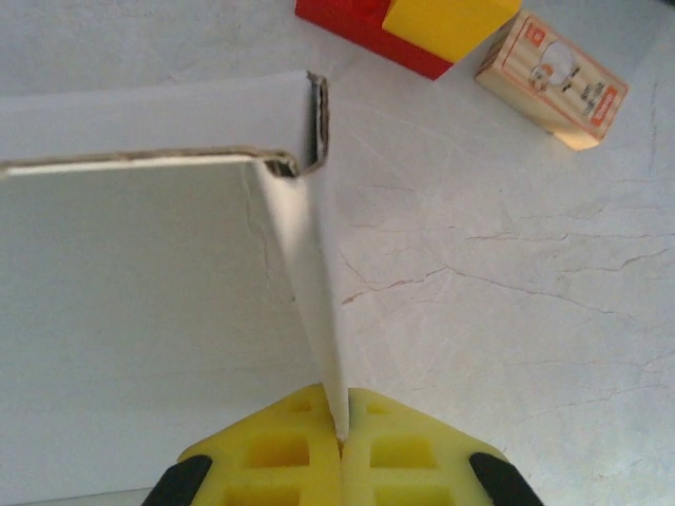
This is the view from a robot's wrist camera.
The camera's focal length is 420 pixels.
The camera is separated from the wooden block @ <533, 67> by 16.8 cm.
Measured along its longest side, the wooden block @ <533, 67> is about 6.1 cm.
